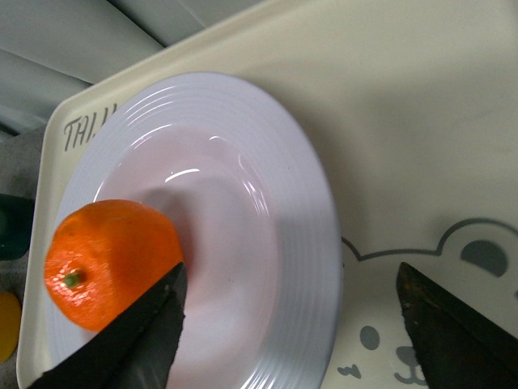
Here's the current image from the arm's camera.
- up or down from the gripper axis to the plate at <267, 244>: down
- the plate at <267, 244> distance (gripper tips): 9.2cm
